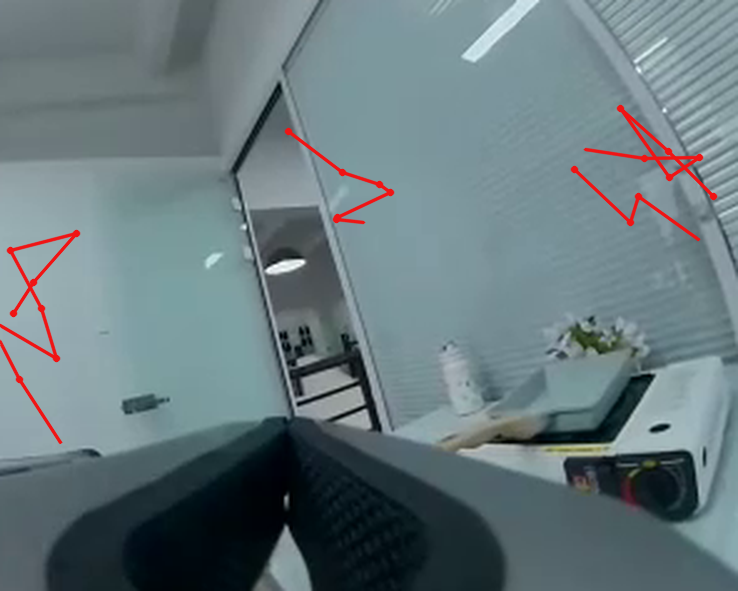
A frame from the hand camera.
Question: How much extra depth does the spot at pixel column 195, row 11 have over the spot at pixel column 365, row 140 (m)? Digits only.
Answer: 0.740

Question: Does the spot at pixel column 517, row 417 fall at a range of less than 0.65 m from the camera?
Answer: yes

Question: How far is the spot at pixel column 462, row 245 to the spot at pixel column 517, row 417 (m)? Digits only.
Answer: 0.671

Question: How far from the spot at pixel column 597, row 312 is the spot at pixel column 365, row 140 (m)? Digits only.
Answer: 0.903

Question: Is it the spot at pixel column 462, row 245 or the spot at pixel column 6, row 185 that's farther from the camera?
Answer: spot at pixel column 6, row 185

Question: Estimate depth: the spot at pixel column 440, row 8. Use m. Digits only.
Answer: 0.902

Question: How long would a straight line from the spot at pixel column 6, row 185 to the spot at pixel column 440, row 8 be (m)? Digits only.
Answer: 2.436

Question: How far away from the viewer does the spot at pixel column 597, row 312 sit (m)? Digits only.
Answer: 0.806

